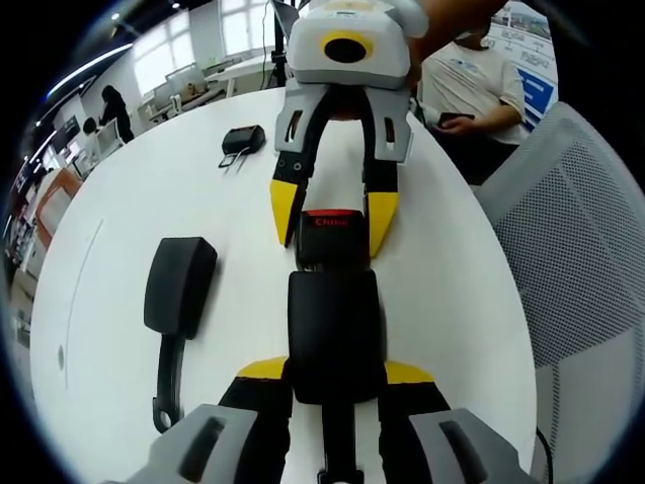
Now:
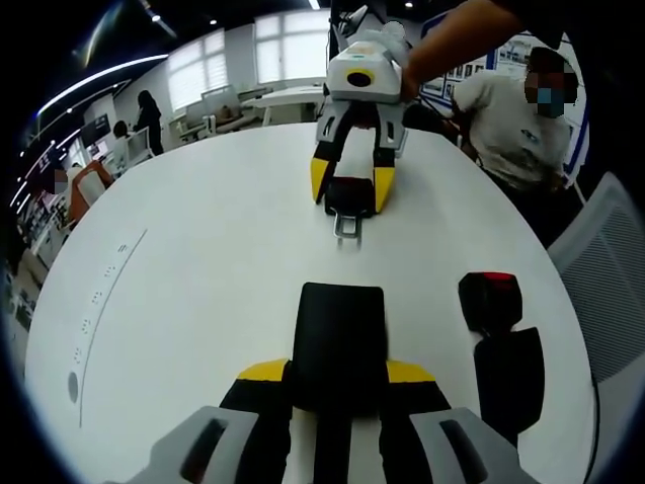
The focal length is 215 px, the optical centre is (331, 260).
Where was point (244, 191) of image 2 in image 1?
[168, 166]
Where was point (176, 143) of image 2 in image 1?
[146, 126]
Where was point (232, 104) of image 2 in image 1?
[197, 81]
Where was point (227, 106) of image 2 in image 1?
[192, 84]
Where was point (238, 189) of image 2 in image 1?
[164, 165]
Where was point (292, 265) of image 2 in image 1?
[177, 216]
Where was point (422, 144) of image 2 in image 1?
hidden
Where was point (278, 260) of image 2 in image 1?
[171, 214]
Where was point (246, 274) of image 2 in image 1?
[150, 229]
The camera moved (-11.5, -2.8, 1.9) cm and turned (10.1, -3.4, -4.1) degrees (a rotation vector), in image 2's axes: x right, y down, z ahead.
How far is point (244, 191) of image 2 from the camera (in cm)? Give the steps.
Same point in image 1: (168, 166)
Lens distortion: too large to triangulate
Estimated depth ≈ 26.0 cm
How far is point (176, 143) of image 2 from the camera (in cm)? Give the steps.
Same point in image 1: (146, 126)
Lens distortion: too large to triangulate
Estimated depth ≈ 223.7 cm
